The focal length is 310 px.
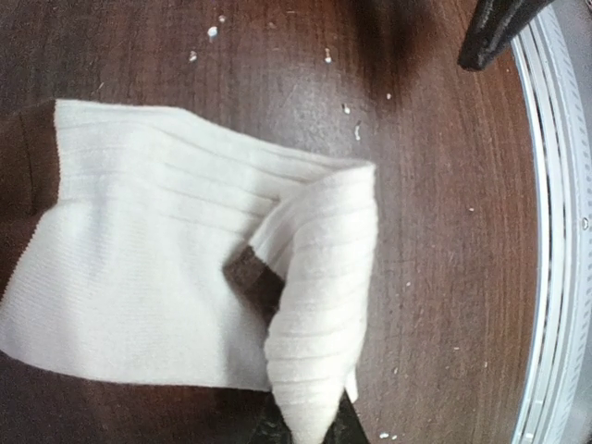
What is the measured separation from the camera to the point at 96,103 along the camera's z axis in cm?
7.3

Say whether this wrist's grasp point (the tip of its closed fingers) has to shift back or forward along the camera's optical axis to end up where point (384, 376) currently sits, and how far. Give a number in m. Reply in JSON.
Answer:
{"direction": "forward", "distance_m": 0.018}

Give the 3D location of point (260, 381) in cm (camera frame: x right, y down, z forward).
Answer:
(-1.3, 4.6, 8.8)

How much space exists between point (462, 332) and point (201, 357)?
11.4 centimetres

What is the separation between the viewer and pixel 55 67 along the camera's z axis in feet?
0.217

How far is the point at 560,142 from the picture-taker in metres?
0.174

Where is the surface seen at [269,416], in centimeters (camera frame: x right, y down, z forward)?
(-0.9, 4.7, 6.9)

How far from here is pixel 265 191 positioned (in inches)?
3.58

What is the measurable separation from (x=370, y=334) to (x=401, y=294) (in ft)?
0.064

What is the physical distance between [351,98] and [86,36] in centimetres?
9.5

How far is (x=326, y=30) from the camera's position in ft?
0.331

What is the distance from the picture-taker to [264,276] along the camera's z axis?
0.084m

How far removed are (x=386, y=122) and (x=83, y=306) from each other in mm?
117

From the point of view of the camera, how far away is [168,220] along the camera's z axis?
0.079m

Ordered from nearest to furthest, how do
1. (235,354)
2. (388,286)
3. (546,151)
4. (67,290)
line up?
1. (67,290)
2. (235,354)
3. (388,286)
4. (546,151)

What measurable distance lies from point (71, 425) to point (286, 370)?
77 mm

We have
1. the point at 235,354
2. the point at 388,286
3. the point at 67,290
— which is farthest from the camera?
the point at 388,286

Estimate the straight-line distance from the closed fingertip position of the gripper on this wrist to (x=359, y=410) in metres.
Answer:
0.030

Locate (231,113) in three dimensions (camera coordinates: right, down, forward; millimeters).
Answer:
(-22, -36, 89)

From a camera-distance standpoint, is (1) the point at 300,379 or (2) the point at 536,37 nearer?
(1) the point at 300,379

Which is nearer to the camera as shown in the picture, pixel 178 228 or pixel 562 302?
pixel 178 228

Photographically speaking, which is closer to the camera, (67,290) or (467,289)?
(67,290)

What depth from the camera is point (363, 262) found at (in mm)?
73

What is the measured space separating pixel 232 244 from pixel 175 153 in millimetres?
31

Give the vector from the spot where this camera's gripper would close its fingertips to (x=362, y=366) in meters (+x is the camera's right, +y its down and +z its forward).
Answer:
(0.021, -0.003, 0.014)

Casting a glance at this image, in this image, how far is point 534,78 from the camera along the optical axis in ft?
0.538

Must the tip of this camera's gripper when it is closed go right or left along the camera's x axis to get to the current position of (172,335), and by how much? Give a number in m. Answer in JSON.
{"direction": "left", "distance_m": 0.038}
